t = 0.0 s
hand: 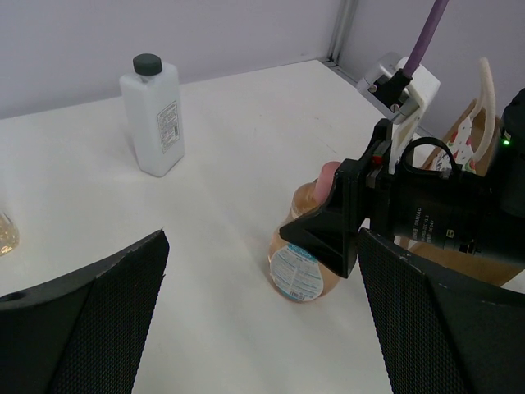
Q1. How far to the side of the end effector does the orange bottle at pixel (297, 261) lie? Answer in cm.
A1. right by 3.7

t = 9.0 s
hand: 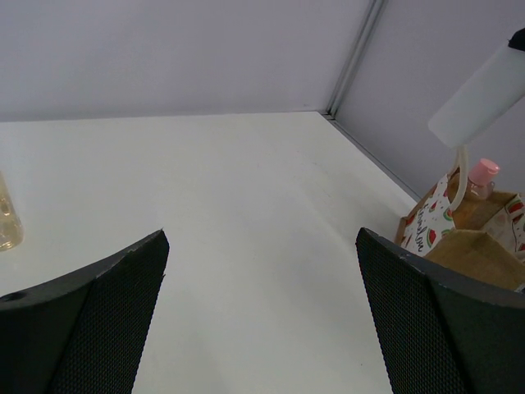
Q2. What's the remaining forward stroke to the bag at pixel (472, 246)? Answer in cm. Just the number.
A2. 13.7

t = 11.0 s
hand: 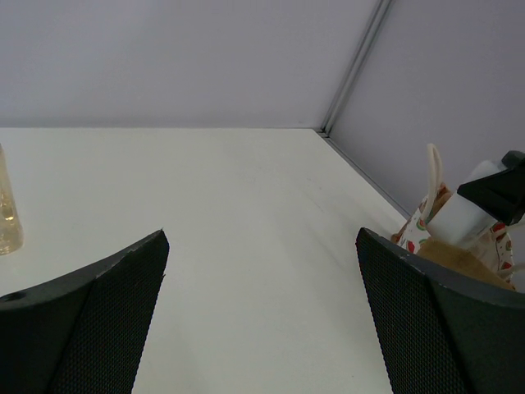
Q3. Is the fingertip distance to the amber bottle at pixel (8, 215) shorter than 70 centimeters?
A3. yes

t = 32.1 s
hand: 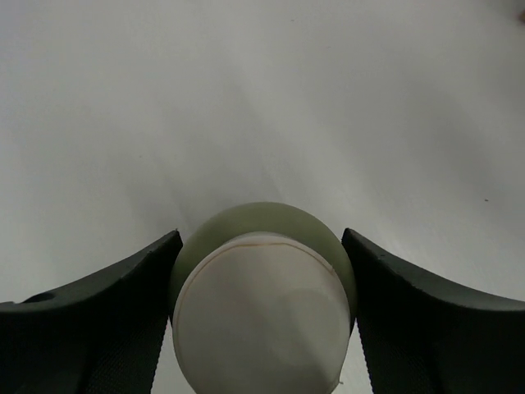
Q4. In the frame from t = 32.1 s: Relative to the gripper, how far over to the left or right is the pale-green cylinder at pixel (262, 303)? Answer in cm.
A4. right by 0.1

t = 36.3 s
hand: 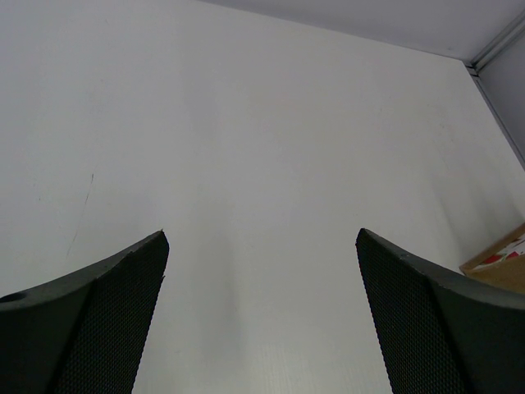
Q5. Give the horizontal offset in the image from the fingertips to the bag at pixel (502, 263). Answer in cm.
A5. right by 32.4

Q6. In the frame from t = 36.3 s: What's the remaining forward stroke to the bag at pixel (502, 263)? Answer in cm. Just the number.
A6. 12.4

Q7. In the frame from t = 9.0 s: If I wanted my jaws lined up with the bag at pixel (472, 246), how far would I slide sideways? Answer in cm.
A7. right by 27.6

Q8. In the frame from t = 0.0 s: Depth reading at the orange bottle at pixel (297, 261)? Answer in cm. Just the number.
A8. 34.5

